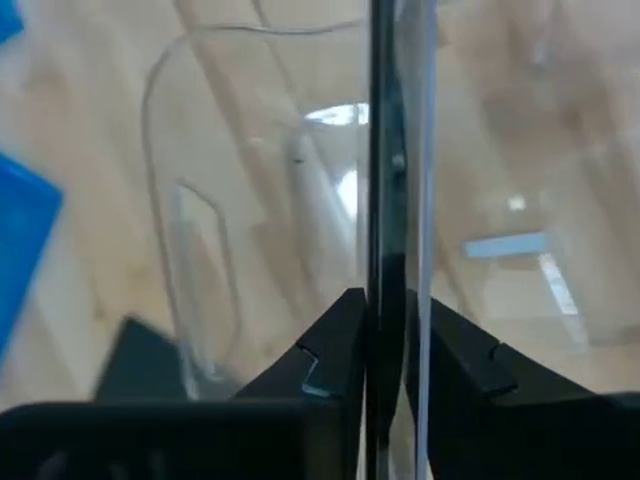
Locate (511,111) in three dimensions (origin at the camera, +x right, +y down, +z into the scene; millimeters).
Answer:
(99, -67, 218)

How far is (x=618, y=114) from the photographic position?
204mm

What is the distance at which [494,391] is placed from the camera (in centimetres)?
5.8

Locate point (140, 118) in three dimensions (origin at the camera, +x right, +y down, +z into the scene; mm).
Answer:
(-110, -75, 276)

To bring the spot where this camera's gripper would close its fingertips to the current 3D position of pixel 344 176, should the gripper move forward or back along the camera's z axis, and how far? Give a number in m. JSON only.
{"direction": "forward", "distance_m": 0.138}

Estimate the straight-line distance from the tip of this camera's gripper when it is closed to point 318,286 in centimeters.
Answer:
15.3

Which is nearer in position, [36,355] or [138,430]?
[138,430]

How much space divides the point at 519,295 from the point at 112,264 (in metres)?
0.254

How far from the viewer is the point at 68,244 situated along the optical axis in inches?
11.96

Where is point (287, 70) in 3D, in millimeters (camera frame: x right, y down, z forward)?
(-18, -96, 247)

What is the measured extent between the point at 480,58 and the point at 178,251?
0.687ft

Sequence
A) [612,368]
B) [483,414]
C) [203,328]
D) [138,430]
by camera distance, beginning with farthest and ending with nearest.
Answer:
1. [203,328]
2. [612,368]
3. [483,414]
4. [138,430]

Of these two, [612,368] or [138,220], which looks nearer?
[612,368]

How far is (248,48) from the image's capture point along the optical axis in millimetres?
251

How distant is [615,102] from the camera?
0.204m

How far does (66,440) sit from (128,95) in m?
0.280

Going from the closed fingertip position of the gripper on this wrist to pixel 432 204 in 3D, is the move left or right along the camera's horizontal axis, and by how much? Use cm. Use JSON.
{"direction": "right", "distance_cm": 4.3}

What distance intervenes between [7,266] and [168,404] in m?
0.351

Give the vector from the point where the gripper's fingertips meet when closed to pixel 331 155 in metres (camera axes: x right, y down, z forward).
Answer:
(-0.012, -0.067, 0.139)

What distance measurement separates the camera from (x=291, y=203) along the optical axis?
10.12 inches

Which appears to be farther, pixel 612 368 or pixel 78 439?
pixel 612 368

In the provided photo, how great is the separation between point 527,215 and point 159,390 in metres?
0.258

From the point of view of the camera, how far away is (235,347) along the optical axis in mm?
280

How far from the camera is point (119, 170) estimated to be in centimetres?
28.6

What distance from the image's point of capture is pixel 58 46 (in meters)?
0.286

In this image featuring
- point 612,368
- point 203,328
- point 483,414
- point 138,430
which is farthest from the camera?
point 203,328

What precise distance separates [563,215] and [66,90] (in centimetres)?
30.9
